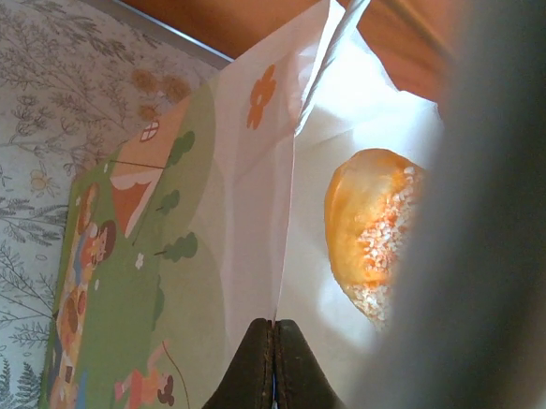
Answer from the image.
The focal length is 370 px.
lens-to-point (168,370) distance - 15.4 centimetres
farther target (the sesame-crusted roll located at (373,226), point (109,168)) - point (109,168)
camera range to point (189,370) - 14.4 centimetres
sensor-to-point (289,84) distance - 13.0 centimetres
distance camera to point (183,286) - 15.9 centimetres
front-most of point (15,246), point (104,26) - point (15,246)
